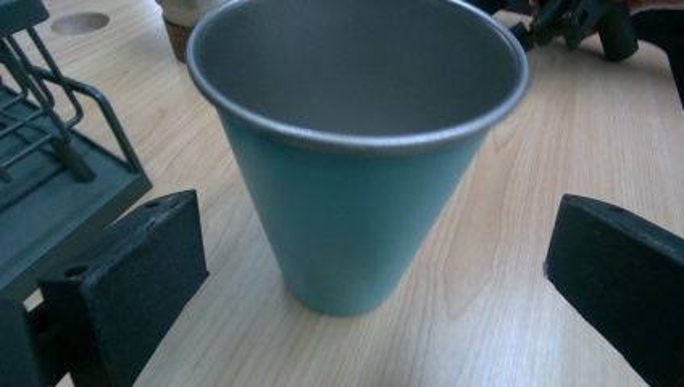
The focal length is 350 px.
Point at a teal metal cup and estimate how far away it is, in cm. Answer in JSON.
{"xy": [360, 89], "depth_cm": 14.0}
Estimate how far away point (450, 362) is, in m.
0.147
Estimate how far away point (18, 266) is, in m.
0.152
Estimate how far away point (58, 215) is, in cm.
16.7
